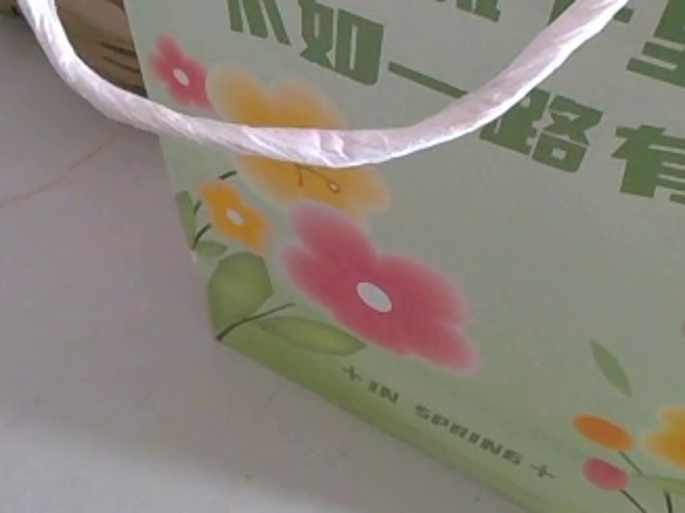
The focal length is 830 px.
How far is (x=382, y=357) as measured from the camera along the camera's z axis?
27.3 cm

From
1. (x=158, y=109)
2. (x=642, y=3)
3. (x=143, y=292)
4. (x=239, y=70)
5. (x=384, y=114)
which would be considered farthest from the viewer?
(x=143, y=292)

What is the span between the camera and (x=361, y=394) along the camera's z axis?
0.304 meters

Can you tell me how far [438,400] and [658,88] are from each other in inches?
6.21

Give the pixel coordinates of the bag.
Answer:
(526,107)

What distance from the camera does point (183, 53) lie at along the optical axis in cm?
21.1

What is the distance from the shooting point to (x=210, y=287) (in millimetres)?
312

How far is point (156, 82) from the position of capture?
23.2cm

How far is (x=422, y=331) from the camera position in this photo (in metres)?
0.244

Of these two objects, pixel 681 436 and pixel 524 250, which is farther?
pixel 681 436

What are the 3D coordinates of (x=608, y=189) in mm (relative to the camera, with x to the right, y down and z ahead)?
(52, -13, 160)

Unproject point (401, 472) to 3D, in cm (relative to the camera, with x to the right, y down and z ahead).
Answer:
(2.2, 7.8, 30.8)

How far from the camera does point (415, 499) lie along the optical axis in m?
0.301

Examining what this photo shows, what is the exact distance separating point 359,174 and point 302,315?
0.302 ft

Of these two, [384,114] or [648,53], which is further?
[384,114]

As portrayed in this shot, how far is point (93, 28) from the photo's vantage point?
1.232ft

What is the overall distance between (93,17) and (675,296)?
0.299 metres

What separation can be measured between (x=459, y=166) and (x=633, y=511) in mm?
144
